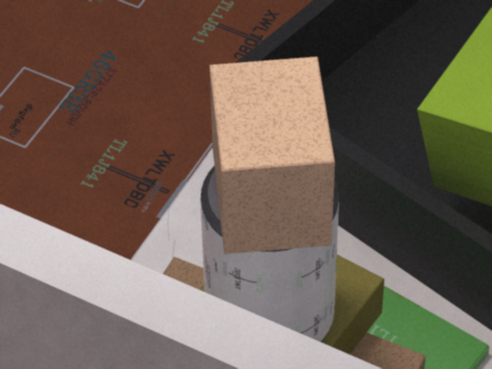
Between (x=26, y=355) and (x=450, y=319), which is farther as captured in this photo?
(x=450, y=319)

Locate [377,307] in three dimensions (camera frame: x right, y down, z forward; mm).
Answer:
(77, 72, 1131)

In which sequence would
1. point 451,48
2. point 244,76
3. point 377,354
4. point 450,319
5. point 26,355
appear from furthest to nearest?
1. point 451,48
2. point 450,319
3. point 377,354
4. point 244,76
5. point 26,355

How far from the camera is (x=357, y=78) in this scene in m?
1.365

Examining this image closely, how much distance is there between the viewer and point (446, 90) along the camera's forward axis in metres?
1.203

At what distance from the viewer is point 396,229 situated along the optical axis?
1235 mm

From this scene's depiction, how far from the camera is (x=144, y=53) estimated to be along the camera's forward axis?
237.6 centimetres

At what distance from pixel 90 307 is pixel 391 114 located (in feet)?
2.535

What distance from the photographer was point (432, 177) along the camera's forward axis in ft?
4.086

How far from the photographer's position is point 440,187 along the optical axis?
124.8cm

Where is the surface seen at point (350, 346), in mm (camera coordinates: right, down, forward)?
(61, 95, 1121)

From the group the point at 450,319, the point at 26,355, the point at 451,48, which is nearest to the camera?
the point at 26,355

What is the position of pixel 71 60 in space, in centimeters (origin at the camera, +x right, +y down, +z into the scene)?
(-21.6, -15.4, 237.0)

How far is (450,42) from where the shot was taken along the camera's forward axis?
4.550 feet

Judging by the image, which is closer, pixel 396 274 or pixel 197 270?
pixel 197 270

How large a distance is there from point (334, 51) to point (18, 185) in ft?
3.119

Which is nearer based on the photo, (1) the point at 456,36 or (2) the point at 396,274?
(2) the point at 396,274

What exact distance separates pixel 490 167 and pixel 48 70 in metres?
1.232

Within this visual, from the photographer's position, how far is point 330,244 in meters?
0.993

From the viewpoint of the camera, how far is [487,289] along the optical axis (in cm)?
120.1

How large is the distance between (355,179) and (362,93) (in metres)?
0.138

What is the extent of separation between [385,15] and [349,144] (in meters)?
0.187

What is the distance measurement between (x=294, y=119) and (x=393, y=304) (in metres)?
0.297
